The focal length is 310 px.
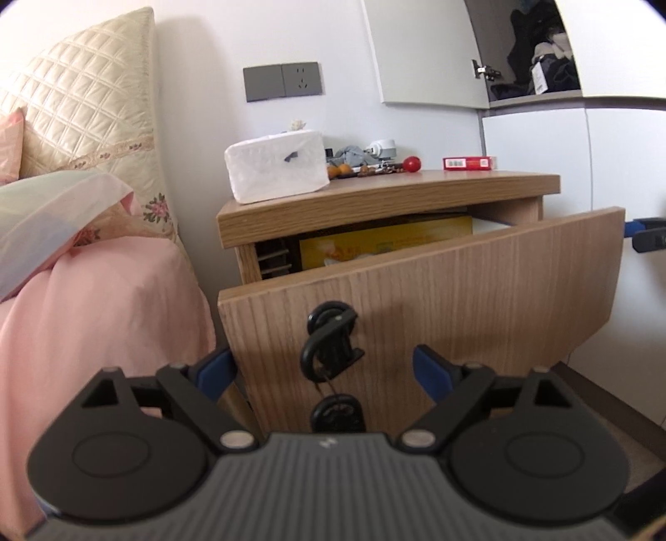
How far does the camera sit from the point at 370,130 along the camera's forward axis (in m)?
0.678

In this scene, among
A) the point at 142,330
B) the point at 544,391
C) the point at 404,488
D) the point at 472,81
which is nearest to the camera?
the point at 404,488

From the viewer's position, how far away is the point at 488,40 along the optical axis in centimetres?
64.6

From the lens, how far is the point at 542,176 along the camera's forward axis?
29.6cm

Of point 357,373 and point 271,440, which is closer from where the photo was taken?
point 271,440

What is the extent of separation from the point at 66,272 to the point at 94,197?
118mm

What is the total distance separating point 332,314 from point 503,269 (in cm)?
10.7

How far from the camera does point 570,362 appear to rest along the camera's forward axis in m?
0.608

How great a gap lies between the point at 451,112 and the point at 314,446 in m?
0.892

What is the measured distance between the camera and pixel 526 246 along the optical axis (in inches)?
6.44

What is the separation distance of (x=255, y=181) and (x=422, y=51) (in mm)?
694

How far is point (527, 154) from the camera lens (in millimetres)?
630

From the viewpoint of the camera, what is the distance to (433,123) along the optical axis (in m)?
0.717

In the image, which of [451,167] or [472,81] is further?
[472,81]

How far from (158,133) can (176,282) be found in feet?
1.108

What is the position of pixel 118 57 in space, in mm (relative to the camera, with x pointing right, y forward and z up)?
(-403, 359, 415)

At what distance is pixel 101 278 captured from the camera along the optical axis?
22.8 cm

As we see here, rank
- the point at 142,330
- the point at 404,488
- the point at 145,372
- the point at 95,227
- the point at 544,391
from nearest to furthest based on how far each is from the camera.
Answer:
1. the point at 404,488
2. the point at 544,391
3. the point at 145,372
4. the point at 142,330
5. the point at 95,227

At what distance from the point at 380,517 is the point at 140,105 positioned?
0.630 metres

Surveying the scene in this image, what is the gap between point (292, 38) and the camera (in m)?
0.554

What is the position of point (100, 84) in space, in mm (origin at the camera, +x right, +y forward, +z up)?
(-423, 358, 354)

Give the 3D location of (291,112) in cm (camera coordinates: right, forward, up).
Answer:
(-9.0, 61.4, 36.8)

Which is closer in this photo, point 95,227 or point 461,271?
point 461,271
